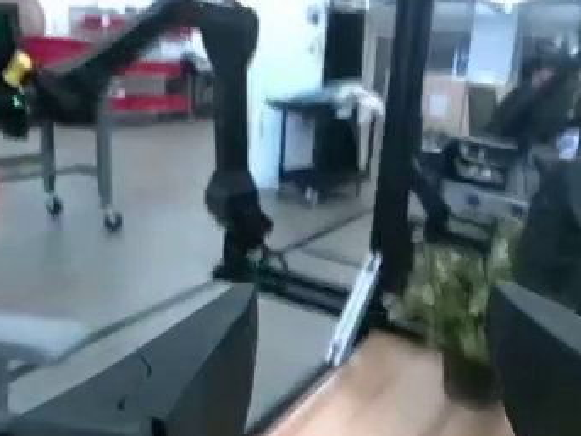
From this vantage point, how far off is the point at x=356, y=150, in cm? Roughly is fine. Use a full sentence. The distance from the camera to the point at x=356, y=150 is 480 centimeters.
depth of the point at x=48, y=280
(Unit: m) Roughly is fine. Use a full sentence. The camera is separated from the point at x=48, y=280 by 2.97 meters.
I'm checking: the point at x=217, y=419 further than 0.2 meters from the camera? no
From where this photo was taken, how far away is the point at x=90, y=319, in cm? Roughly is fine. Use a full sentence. From the lens, the point at x=90, y=319 is about 259 centimeters away.
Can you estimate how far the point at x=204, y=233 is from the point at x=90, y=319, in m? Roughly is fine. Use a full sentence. Going straight from the point at x=90, y=319 to the point at x=204, y=233 covers 1.39 meters.
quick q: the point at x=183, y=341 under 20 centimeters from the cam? yes
